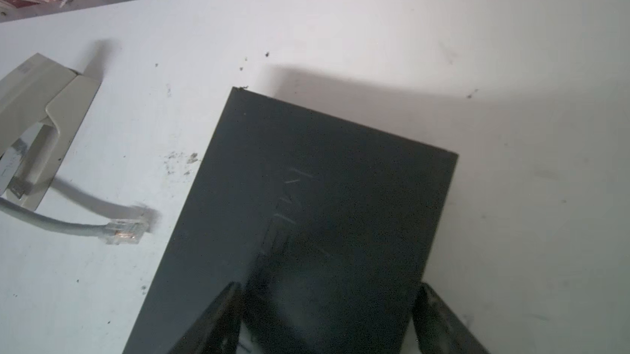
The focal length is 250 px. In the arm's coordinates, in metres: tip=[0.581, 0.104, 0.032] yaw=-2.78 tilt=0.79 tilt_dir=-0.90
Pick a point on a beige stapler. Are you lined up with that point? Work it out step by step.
Beige stapler: pixel (36, 121)
Going straight down, the gripper lands at: (326, 294)
Gap right in the image ≈ -0.210 m
Gap up in the image ≈ 0.089 m
Image right, in the arm's axes = (cos(yaw), sin(yaw)) = (cos(-2.78), sin(-2.78)) = (-0.935, -0.354)
Image up, in the arm's axes = (-sin(yaw), cos(yaw)) = (0.354, -0.935)
Move = gap right * image right + gap up * image up = -0.210 * (-0.935, -0.354) + 0.089 * (0.354, -0.935) = (0.228, -0.009) m
Target = tip + move = (0.581, 0.104) + (0.228, -0.009) = (0.809, 0.095) m
Length of the move = sqrt(0.228^2 + (-0.009)^2) = 0.228 m
Lined up (within 0.02 m)? 0.228 >= 0.02, so no
